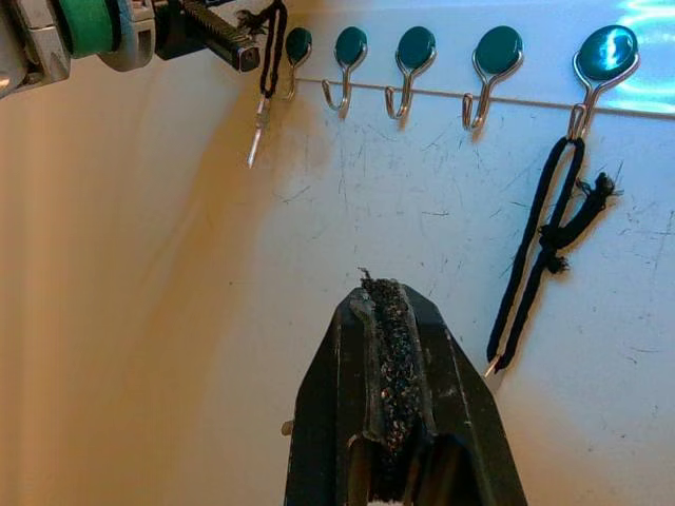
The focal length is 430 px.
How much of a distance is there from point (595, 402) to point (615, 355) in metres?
0.019

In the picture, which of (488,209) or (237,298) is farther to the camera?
(237,298)

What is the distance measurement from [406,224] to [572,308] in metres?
0.082

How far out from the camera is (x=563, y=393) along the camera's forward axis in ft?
0.520

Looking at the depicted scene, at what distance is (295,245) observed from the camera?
260 mm

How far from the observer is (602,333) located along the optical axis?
0.502 feet

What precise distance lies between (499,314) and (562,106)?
0.086 m

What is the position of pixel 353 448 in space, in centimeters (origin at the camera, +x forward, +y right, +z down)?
(6.4, 0.1, 3.3)

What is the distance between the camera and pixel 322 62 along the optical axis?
24.4cm

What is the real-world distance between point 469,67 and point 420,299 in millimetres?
137

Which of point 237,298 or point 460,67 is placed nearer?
point 460,67

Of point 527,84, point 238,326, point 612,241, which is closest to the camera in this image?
point 612,241

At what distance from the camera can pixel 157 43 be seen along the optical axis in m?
0.197

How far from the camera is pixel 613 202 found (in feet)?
0.503

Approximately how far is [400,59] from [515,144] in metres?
0.075

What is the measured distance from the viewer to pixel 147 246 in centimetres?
36.5

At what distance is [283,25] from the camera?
0.255 meters

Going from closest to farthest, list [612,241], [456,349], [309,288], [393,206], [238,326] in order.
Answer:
1. [456,349]
2. [612,241]
3. [393,206]
4. [309,288]
5. [238,326]

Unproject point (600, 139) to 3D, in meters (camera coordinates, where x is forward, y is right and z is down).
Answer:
(0.156, 0.093, -0.036)

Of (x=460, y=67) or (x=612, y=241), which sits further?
(x=460, y=67)

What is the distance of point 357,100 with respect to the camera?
9.15 inches

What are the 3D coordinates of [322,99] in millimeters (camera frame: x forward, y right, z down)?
(247, -14, -80)
